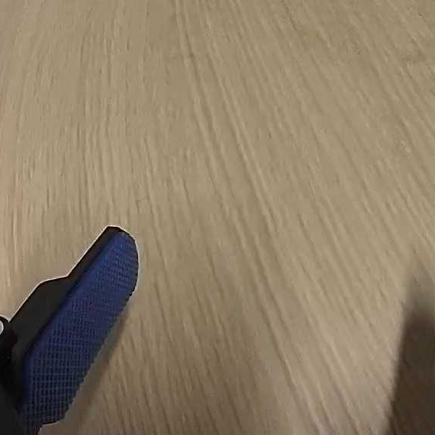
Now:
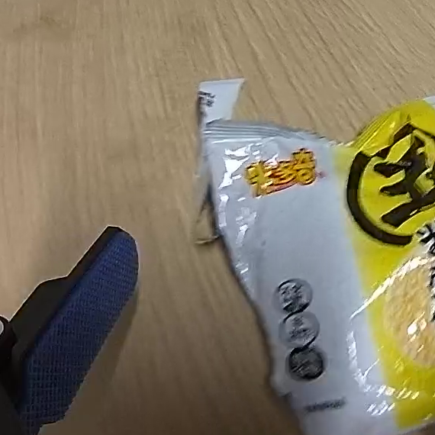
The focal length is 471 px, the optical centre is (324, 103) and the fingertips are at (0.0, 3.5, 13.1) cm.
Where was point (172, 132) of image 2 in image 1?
out of view
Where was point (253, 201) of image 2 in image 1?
out of view
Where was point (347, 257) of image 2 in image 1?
out of view
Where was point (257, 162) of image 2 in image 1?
out of view
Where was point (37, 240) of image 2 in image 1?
[355, 115]
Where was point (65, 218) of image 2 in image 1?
[377, 99]
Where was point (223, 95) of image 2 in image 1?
out of view
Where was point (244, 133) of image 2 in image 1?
out of view
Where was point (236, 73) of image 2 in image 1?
out of view
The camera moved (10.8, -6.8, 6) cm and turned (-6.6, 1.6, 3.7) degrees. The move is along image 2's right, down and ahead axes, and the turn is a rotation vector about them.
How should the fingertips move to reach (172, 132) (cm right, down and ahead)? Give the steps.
Match in image 1: out of view, so can't triangulate
Depth ≈ 16.6 cm
Right of the camera ≈ -5.5 cm
Down from the camera ≈ 1.1 cm
From the fingertips = (right, down, depth) − fingertips = (-5.5, 1.1, 16.6) − (0.0, 3.5, 13.1) = (-5.5, -2.4, 3.5) cm
Between the fingers? no
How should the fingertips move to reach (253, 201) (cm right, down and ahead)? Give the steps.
Match in image 1: out of view, so can't triangulate
Depth ≈ 13.6 cm
Right of the camera = (x − centre x) × depth ÷ focal length = (253 − 324) × 13.6 ÷ 471 = -2.1 cm
Down from the camera = (y − centre y) × depth ÷ focal length = (201 − 103) × 13.6 ÷ 471 = 2.8 cm
From the fingertips = (right, down, depth) − fingertips = (-2.1, 2.8, 13.6) − (0.0, 3.5, 13.1) = (-2.1, -0.7, 0.5) cm
Between the fingers? maybe
